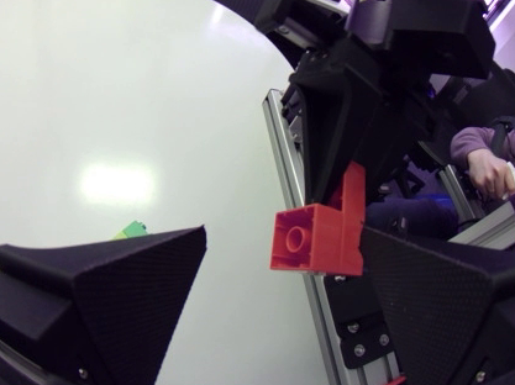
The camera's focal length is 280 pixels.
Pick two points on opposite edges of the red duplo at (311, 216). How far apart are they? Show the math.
Actual size ≈ 4.8 cm
Edge pixels: (275, 215), (363, 219)
Size in pixels = √((363 - 275)² + (219 - 215)²) = 88 px
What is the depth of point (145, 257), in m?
0.066
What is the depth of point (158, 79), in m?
0.426
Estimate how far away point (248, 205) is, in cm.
36.1
